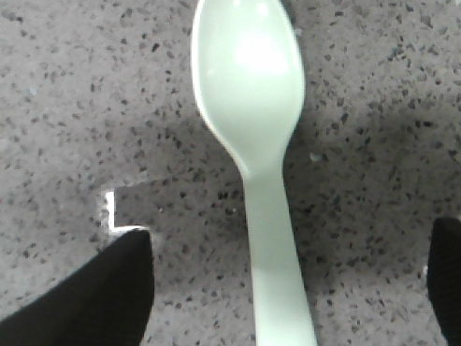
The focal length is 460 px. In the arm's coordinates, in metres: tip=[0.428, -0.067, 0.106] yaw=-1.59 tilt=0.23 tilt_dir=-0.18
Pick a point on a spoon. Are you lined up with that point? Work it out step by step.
Spoon: pixel (246, 59)
Going straight down, the gripper lands at: (285, 226)
Gap right in the picture ≈ -0.012 m
Gap up in the picture ≈ 0.050 m
Picture right, in the arm's axes = (cos(yaw), sin(yaw)) = (cos(-1.59), sin(-1.59)) = (-0.019, -1.000)
Picture up, in the arm's axes = (-sin(yaw), cos(yaw)) = (1.000, -0.019)
Move = gap right · picture right + gap up · picture up = -0.012 · (-0.019, -1.000) + 0.050 · (1.000, -0.019) = (0.050, 0.011) m
New position = tip + move = (0.428, -0.067) + (0.050, 0.011) = (0.478, -0.056) m
Distance to move = √(0.050² + 0.011²) = 0.051 m
Lined up (within 0.02 m)? 0.051 ≥ 0.02, so no
